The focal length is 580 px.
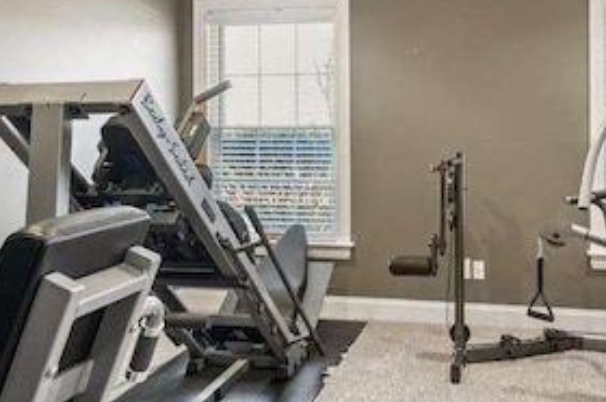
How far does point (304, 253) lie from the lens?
3.68 m

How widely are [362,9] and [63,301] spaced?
355cm

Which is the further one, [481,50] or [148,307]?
[481,50]

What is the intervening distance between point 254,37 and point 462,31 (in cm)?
154

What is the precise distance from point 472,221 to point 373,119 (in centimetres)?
100

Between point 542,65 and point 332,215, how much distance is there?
181 cm

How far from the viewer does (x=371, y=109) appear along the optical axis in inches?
159

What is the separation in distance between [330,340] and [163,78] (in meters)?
2.19

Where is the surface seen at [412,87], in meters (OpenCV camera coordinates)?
(0.78, -0.80, 3.91)

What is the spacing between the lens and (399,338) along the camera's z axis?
12.5 feet

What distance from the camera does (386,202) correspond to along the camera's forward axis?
4.08 meters

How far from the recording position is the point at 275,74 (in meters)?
4.29

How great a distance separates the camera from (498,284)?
12.7 feet

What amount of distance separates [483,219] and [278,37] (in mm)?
1982

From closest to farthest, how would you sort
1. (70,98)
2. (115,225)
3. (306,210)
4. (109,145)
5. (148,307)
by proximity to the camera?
(115,225)
(148,307)
(70,98)
(109,145)
(306,210)

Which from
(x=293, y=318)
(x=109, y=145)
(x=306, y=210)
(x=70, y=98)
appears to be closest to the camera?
(x=70, y=98)

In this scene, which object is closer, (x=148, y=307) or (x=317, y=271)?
(x=148, y=307)

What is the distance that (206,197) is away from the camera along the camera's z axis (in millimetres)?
2656

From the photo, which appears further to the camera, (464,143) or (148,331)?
(464,143)

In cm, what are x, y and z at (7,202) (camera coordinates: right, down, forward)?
(-142, -2, 321)

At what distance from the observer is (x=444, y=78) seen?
12.5 ft

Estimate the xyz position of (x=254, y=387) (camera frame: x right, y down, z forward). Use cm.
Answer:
(-22, 96, 324)

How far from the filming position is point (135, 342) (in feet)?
3.92
